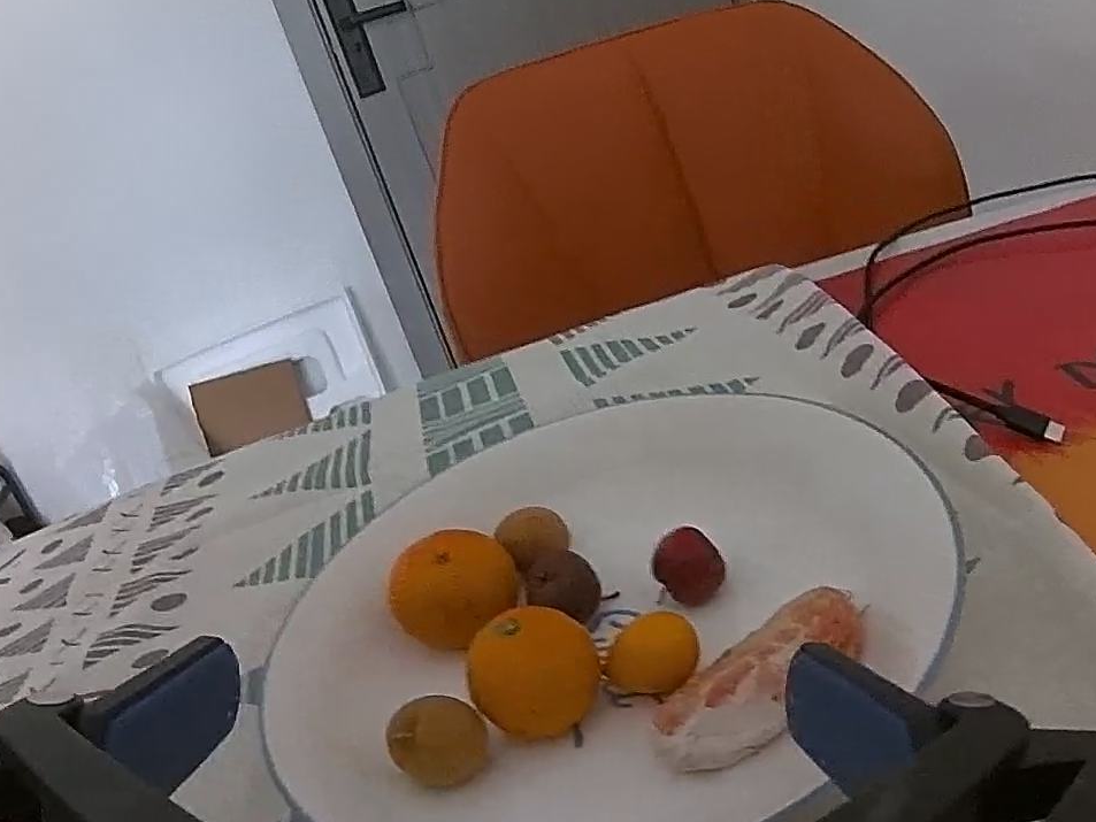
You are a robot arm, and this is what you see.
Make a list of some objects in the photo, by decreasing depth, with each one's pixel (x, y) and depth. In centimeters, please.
brown cardboard box: [235, 411], 172.2 cm
orange leather chair: [584, 185], 72.2 cm
brown round fruit: [527, 534], 29.2 cm
black cable: [1029, 423], 28.6 cm
orange fruit: [443, 589], 27.0 cm
brown round fruit: [565, 582], 26.8 cm
red fruit: [686, 561], 25.5 cm
orange fruit: [658, 652], 22.8 cm
orange fruit: [534, 673], 22.5 cm
brown round fruit: [439, 742], 22.2 cm

